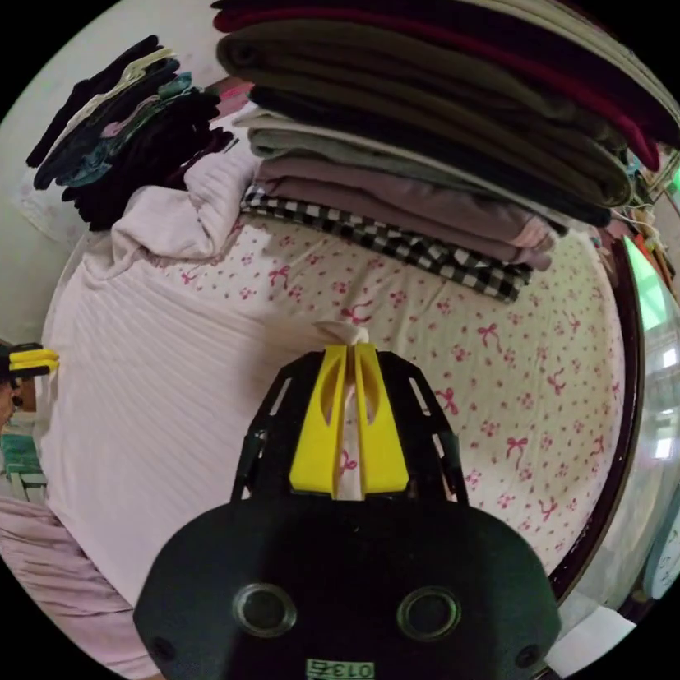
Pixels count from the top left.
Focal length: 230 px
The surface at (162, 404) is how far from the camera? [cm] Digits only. 21
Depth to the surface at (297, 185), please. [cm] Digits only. 22
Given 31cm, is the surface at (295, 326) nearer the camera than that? yep
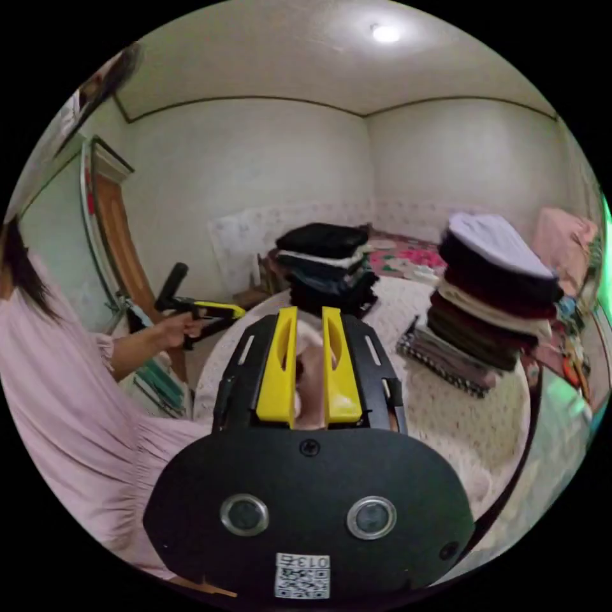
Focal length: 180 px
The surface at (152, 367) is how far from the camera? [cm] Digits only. 76
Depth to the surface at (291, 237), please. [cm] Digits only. 76
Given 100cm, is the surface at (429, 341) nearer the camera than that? yep
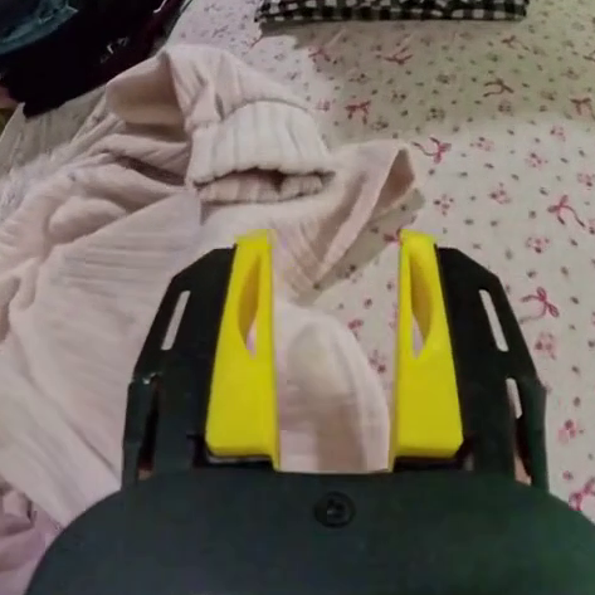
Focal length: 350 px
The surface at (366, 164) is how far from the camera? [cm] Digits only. 25
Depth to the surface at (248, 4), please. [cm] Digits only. 45
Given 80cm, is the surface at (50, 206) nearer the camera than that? yep
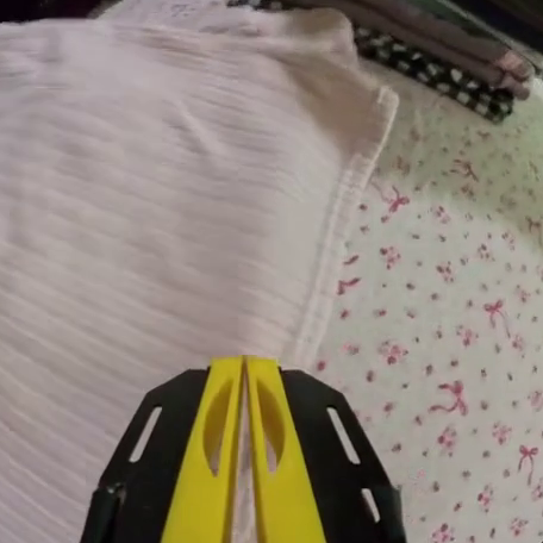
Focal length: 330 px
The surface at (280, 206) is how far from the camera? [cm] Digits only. 25
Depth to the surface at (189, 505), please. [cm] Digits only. 6
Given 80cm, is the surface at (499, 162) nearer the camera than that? yep
